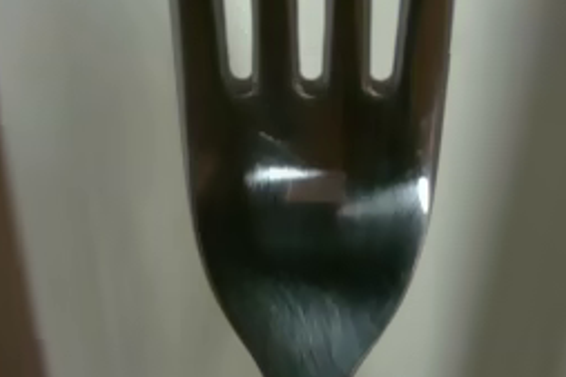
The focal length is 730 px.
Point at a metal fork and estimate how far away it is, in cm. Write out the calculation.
Position in the image: (313, 150)
Opposite edges: (188, 168), (435, 168)
Size in pixels = 435 - 188 = 247 px
Real size ~ 2.8 cm
Depth = focal length * real size / size in pixels = 730 * 2.8 / 247 = 8.3 cm
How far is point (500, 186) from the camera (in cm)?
14.8
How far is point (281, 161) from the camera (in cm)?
8.0
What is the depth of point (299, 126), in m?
0.080
